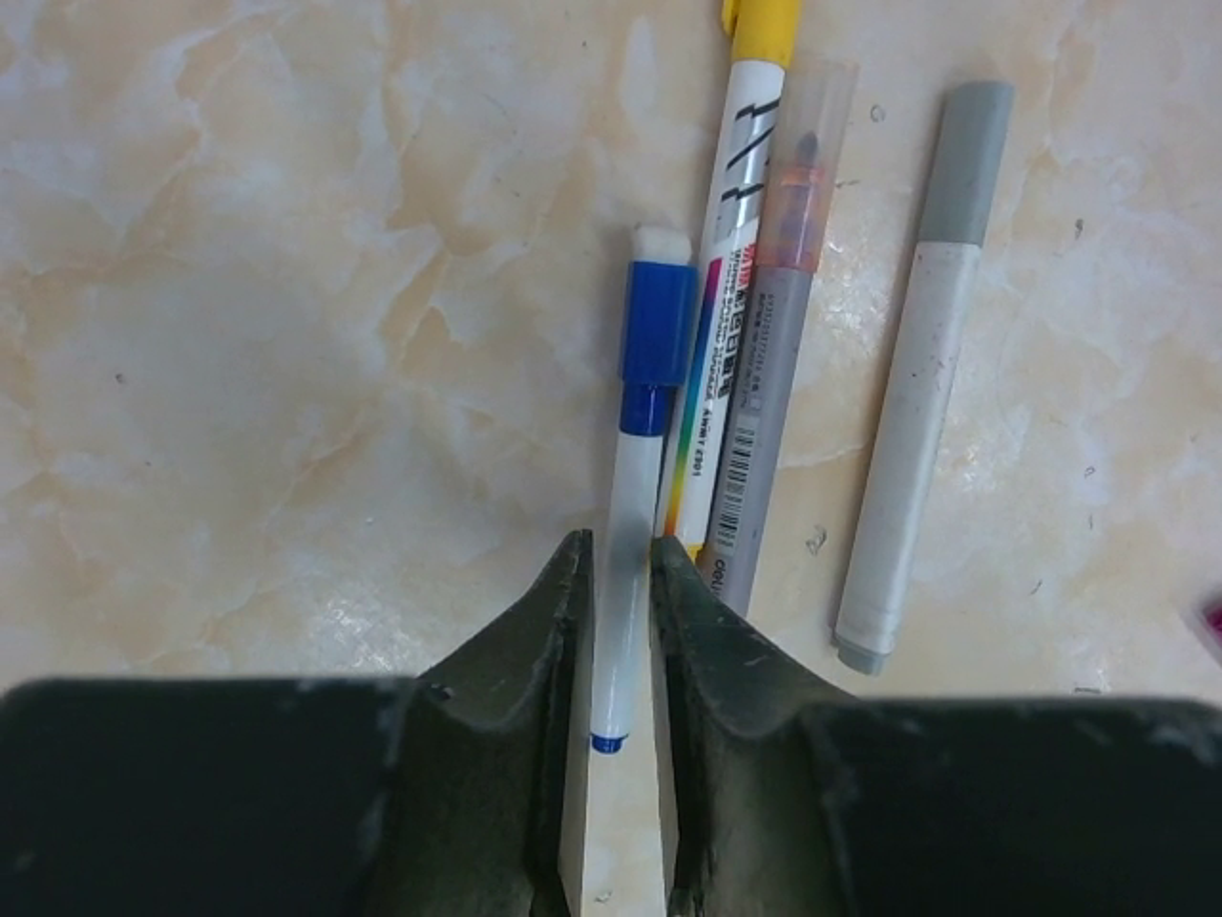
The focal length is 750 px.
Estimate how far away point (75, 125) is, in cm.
13.4
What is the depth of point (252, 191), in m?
0.139
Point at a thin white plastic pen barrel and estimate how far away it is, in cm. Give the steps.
Location: (974, 123)
Edge pixels: (857, 669), (984, 83)
Apparent size = √((984 − 857)² + (669 − 83)²) = 600 px
Real size ≈ 12.2 cm
Depth = focal length × real size / apparent size = 750 × 12.2 / 600 = 15.2 cm
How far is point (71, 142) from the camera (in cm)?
13.4
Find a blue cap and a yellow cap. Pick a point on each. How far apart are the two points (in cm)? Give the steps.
Blue cap: at (655, 348), depth ≈ 14.1 cm
Yellow cap: at (760, 42), depth ≈ 13.4 cm
Offset in the image plane ≈ 5.8 cm
Depth offset = 14.1 − 13.4 = 0.7 cm
Straight-line distance = √(offset in the image plane² + depth offset²) = √(5.8² + 0.7²) = 5.8 cm
